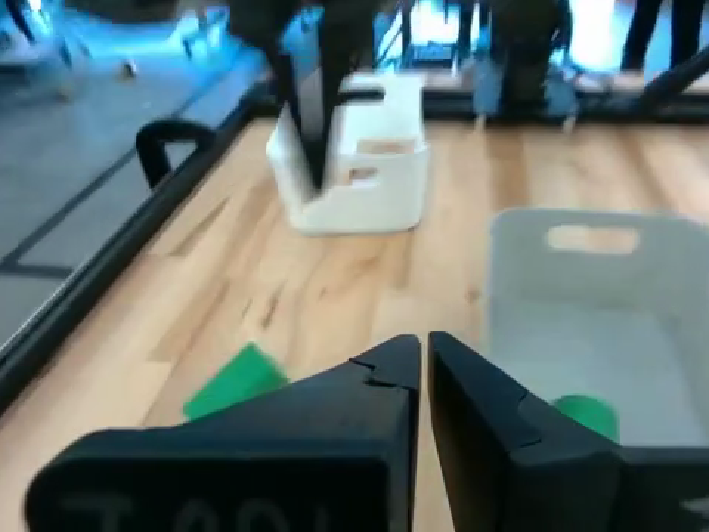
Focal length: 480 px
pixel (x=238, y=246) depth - 44.7 cm.
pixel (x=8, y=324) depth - 160.2 cm.
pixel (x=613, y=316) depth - 33.9 cm.
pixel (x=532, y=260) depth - 33.6 cm.
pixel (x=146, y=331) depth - 37.1 cm.
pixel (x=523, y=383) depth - 30.5 cm.
